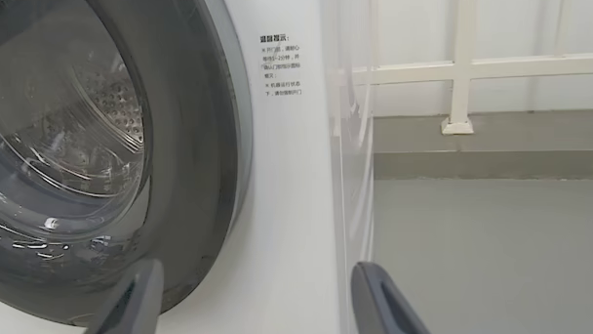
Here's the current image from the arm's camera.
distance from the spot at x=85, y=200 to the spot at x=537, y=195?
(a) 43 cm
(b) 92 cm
b
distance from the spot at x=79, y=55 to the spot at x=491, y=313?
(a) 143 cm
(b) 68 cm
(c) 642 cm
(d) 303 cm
b
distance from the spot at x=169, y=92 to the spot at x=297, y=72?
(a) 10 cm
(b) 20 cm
a
